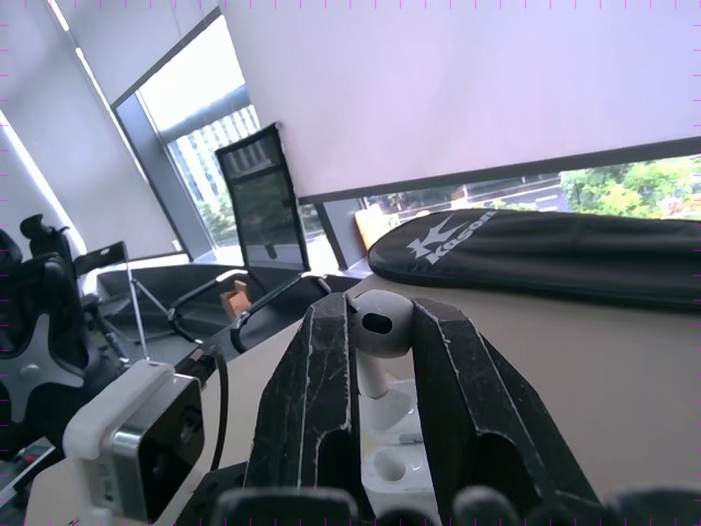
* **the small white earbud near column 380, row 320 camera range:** 9.6 centimetres
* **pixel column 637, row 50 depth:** 62.1 centimetres
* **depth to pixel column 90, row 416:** 15.2 centimetres
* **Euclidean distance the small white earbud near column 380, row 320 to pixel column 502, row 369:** 3.3 centimetres
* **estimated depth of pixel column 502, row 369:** 6.9 centimetres
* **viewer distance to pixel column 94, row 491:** 15.2 centimetres
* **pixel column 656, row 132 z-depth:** 65.3 centimetres
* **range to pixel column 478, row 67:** 81.9 centimetres
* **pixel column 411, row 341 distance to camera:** 9.6 centimetres
